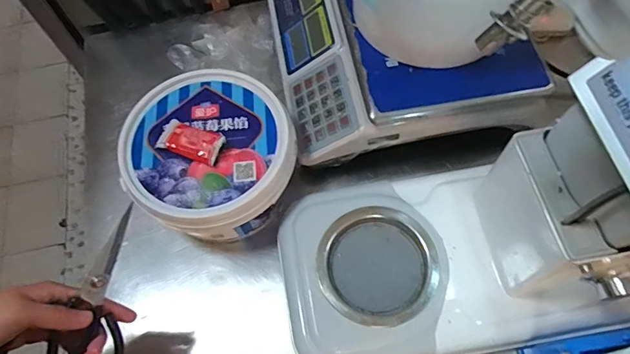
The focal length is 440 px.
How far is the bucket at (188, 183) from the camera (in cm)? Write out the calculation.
Edge pixels: (117, 155), (297, 155)
Real size: about 23.1 cm
Apparent size = 297 - 117 = 180 px
Depth = focal length * real size / apparent size = 440 * 23.1 / 180 = 56.5 cm
